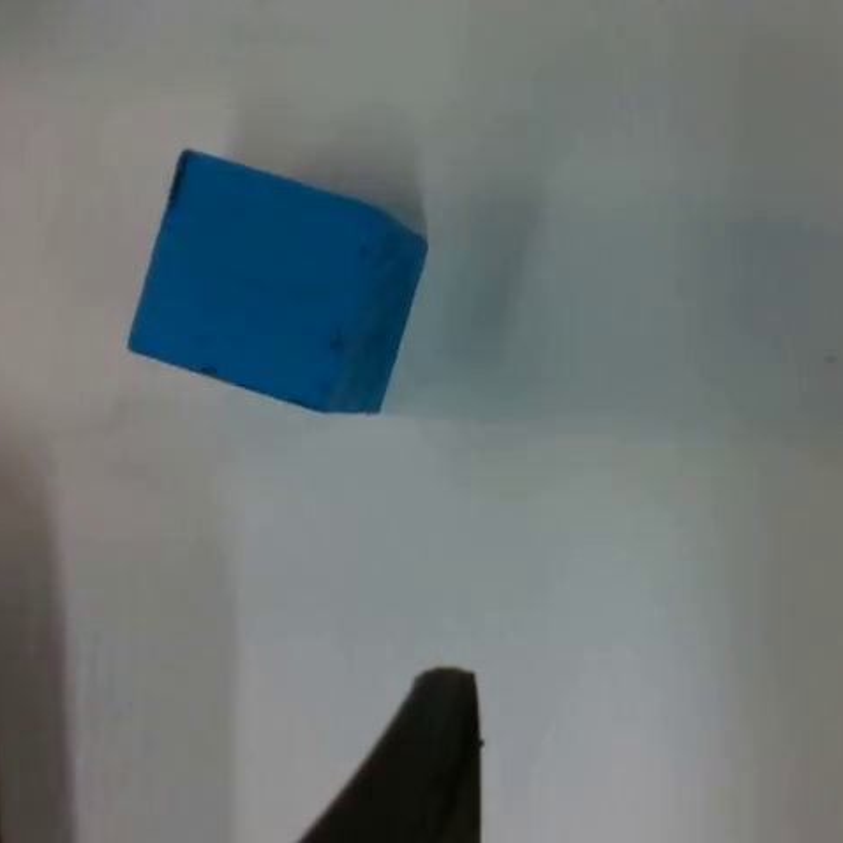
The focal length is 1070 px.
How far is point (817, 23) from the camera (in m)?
0.27
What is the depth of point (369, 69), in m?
0.28
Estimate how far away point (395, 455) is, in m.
0.29
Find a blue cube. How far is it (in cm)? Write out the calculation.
Location: (277, 284)
Opposite edges: (154, 250), (404, 325)
Apparent size = √((404 - 154)² + (325 - 250)²) = 261 px
Actual size ≈ 6.3 cm
Distance = focal length × actual size / apparent size = 1070 × 6.3 / 261 = 25.8 cm
